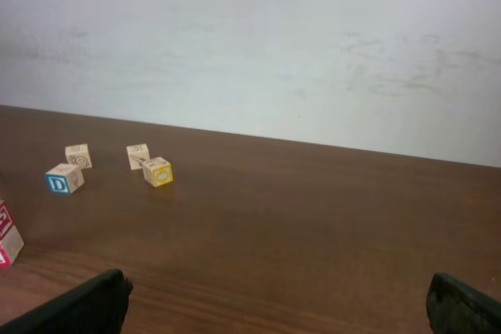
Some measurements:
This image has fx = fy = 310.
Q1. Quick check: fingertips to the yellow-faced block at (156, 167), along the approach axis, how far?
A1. 13.3 inches

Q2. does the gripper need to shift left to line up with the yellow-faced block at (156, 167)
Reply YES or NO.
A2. YES

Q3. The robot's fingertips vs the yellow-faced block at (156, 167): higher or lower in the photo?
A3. lower

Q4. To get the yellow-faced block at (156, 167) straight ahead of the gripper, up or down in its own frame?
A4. down

